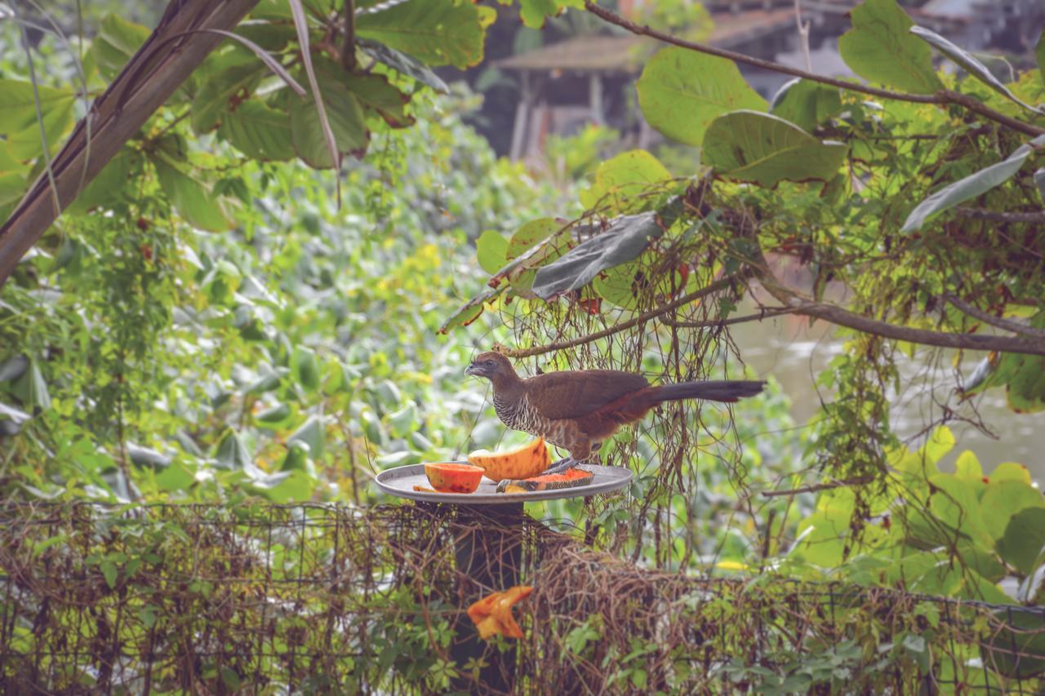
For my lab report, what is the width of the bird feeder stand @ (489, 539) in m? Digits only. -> 0.43
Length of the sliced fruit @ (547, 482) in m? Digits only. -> 0.16
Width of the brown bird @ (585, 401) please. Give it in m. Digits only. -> 0.15
